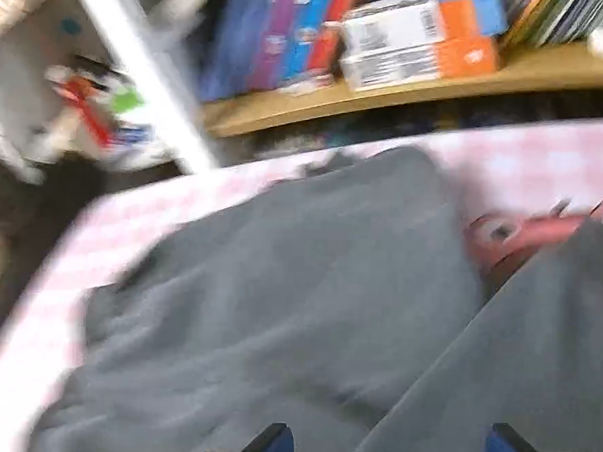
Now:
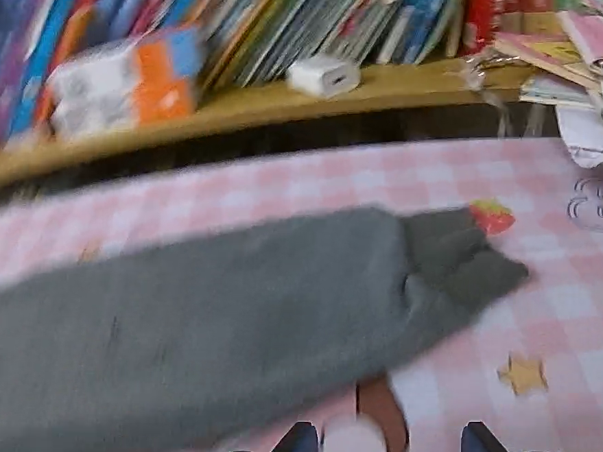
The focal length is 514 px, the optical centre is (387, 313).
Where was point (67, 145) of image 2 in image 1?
[359, 94]
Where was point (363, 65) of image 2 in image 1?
out of view
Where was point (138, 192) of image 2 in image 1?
[450, 146]
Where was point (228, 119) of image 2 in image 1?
[536, 80]
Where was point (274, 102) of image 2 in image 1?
[580, 67]
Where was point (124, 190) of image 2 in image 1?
[432, 143]
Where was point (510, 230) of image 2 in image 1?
out of view
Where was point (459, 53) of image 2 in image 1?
out of view
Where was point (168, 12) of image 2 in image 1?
out of view
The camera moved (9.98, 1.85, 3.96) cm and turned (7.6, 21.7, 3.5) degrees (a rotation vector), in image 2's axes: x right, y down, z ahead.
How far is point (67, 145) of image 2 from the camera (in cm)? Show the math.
Match in image 1: (359, 94)
Lens distortion: too large to triangulate
Depth ≈ 42.2 cm
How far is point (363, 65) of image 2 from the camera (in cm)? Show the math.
Match in image 1: out of view, so can't triangulate
Depth ≈ 47.8 cm
